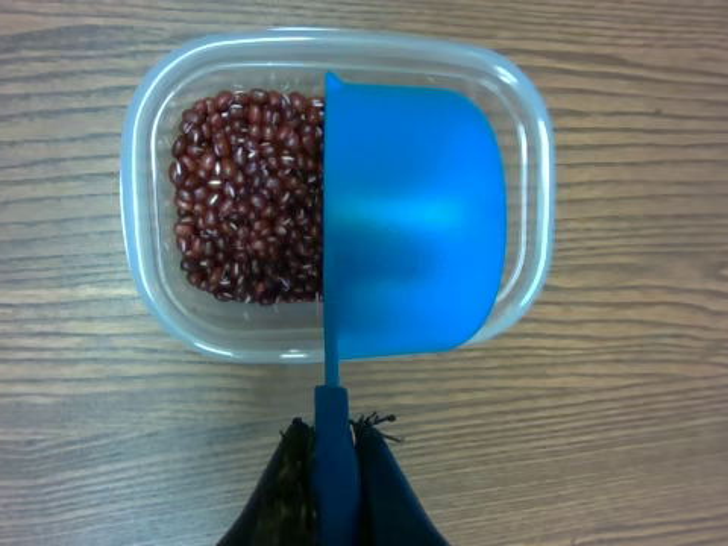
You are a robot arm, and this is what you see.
The spot at pixel [93, 345] is at a depth of 22.9 centimetres.
From the viewpoint of this photo, the spot at pixel [117, 191] is 22.5 centimetres away.
Subtracting the depth of the spot at pixel [146, 241] from that of the spot at pixel [73, 222] gives 5.9 centimetres.
The picture puts the spot at pixel [231, 119] at a depth of 18.7 centimetres.
